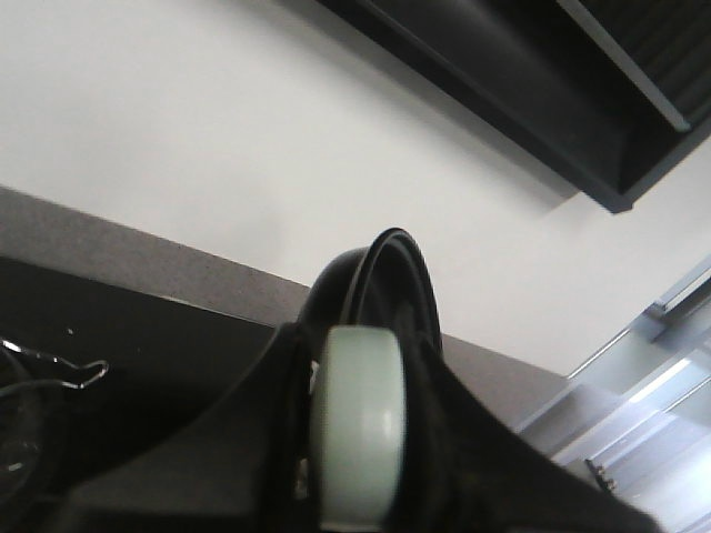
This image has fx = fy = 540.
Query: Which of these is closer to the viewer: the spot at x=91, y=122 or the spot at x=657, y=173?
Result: I'd say the spot at x=91, y=122.
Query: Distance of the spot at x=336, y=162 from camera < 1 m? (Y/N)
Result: Y
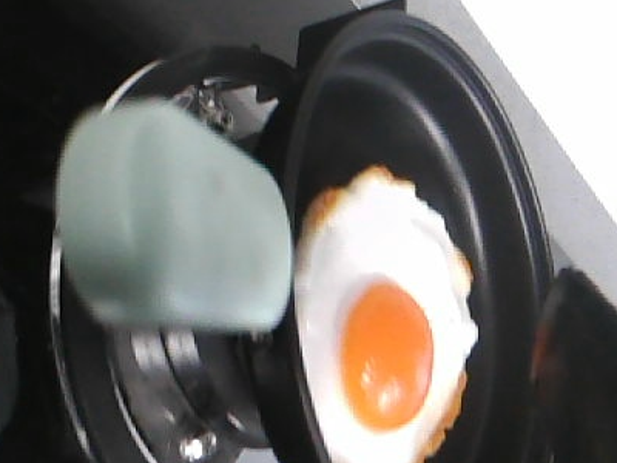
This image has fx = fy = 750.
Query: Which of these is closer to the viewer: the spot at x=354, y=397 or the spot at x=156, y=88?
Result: I'd say the spot at x=354, y=397.
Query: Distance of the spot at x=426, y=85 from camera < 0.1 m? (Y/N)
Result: N
